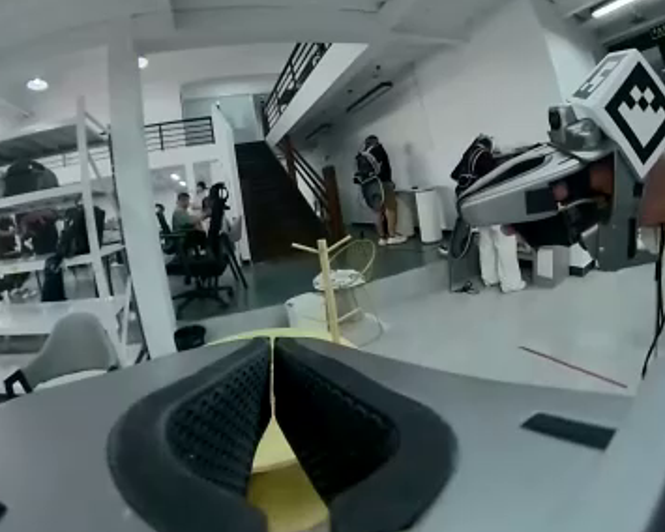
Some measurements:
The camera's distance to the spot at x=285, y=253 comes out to 14.3 ft.
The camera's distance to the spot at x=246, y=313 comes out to 7.6 ft.
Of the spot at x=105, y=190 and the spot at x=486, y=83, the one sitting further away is the spot at x=486, y=83.
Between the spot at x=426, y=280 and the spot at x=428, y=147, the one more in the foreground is the spot at x=426, y=280.
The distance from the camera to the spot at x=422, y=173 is 13.4 ft.
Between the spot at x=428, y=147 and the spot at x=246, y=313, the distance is 10.8 ft.
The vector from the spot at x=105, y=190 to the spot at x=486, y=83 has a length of 12.8 ft.
